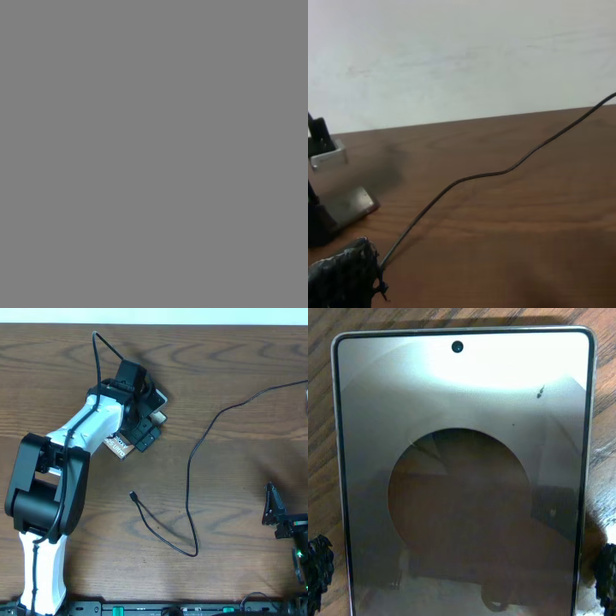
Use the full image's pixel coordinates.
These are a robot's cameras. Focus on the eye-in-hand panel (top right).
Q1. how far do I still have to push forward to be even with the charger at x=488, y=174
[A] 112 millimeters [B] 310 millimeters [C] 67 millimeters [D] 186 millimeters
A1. B

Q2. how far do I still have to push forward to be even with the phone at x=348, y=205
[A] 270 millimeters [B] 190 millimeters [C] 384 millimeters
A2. A

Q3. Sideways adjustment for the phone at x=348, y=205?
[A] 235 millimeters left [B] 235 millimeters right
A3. A

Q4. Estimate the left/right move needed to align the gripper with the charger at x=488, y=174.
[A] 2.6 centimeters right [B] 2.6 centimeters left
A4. B

